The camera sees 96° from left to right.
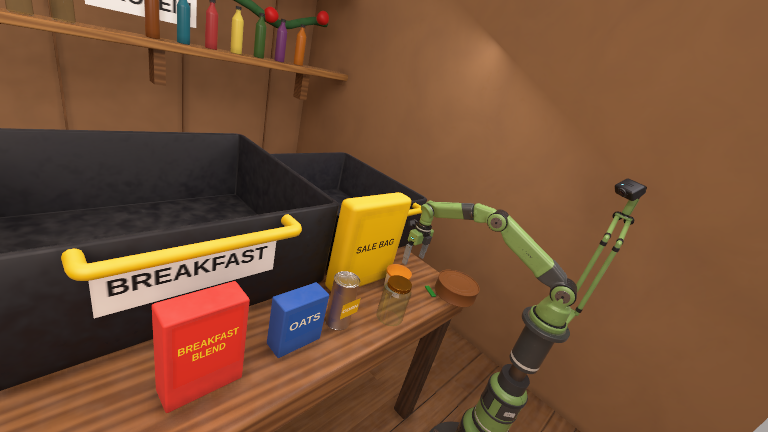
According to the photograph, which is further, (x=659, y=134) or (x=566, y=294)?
(x=659, y=134)

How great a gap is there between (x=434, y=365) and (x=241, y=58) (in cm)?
235.6

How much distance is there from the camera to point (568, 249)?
6.320 feet

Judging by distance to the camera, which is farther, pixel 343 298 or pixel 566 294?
pixel 566 294

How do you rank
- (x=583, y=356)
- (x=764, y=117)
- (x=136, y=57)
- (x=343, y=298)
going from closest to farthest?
(x=343, y=298)
(x=764, y=117)
(x=583, y=356)
(x=136, y=57)

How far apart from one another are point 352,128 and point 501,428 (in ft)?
7.823

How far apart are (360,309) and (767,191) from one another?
5.473 ft

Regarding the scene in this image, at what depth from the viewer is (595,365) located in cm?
191.7

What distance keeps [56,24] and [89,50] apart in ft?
2.155

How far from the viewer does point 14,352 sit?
2.438ft

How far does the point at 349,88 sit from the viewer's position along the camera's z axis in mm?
2953

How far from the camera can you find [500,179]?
84.27 inches

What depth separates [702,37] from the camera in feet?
4.733

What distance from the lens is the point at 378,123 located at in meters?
2.780

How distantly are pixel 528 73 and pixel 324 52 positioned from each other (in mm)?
1898

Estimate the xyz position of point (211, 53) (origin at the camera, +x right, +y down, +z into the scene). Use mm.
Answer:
(-1072, -1010, 2164)

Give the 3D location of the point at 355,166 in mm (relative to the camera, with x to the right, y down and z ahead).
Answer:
(-169, -293, 2063)

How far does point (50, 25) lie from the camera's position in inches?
64.91

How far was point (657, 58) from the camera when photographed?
1550 mm

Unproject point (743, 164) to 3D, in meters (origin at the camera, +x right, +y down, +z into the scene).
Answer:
(1.460, -0.209, 1.414)

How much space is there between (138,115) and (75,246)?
7.550ft

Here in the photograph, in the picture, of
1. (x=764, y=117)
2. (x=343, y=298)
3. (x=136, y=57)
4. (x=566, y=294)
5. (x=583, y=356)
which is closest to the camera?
(x=343, y=298)

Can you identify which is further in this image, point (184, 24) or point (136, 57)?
point (136, 57)
